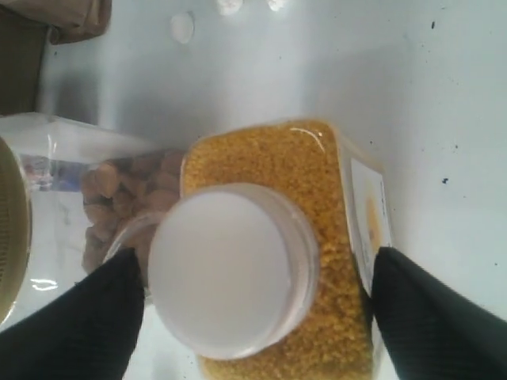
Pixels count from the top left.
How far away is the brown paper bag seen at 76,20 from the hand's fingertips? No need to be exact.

12 in

